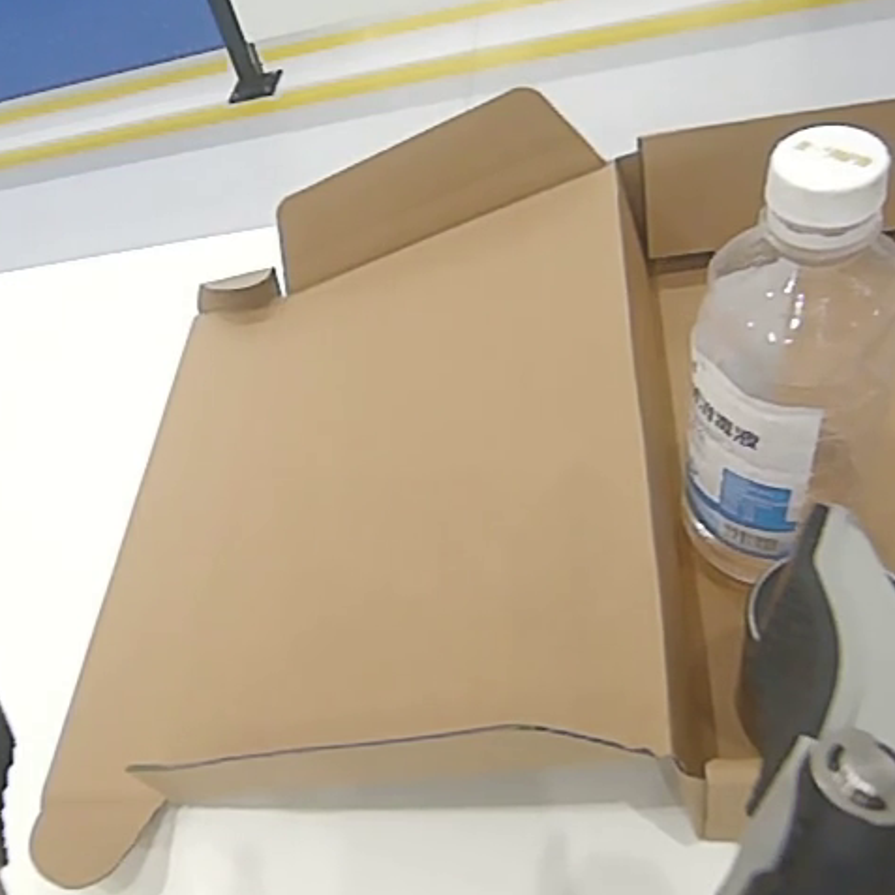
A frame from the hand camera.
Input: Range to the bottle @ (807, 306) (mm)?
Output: Roughly 253 mm.
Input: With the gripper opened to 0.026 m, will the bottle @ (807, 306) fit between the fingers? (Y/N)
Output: N.
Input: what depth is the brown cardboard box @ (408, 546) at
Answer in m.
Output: Roughly 0.372 m.
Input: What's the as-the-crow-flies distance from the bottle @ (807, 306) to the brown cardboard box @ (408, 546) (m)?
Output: Roughly 0.178 m.
